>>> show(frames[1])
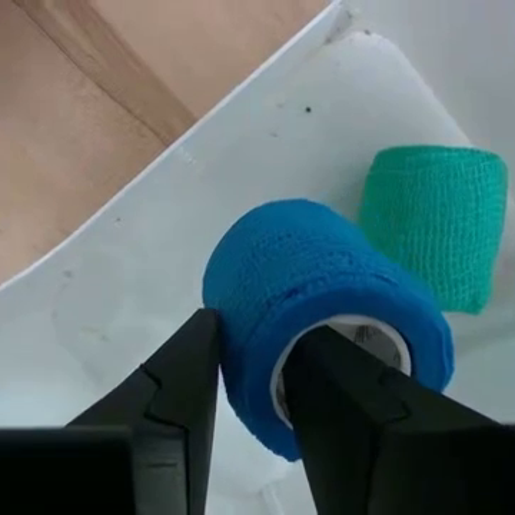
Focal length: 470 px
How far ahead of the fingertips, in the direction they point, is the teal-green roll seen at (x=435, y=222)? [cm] 4.6
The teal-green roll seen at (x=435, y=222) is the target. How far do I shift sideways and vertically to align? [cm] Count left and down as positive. -6.0, -1.4
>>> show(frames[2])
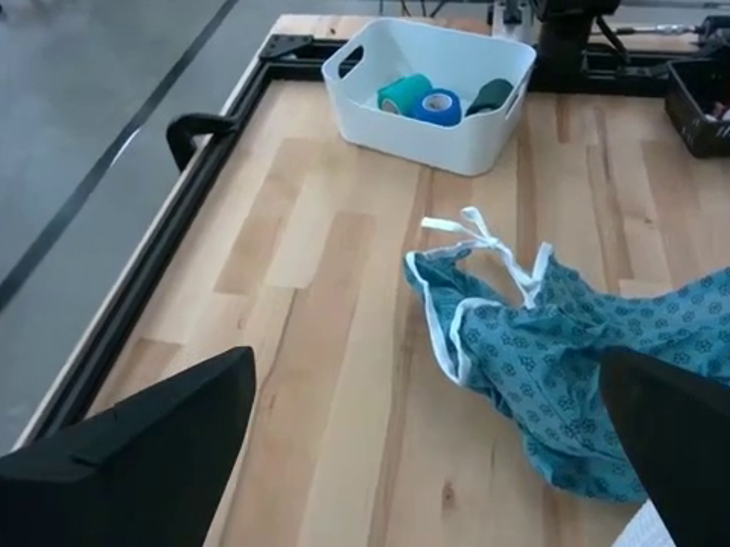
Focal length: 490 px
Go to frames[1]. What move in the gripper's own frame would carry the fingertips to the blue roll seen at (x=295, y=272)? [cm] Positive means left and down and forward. -0.5, -2.1, -1.4
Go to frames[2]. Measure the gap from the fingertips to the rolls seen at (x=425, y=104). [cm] 43.5
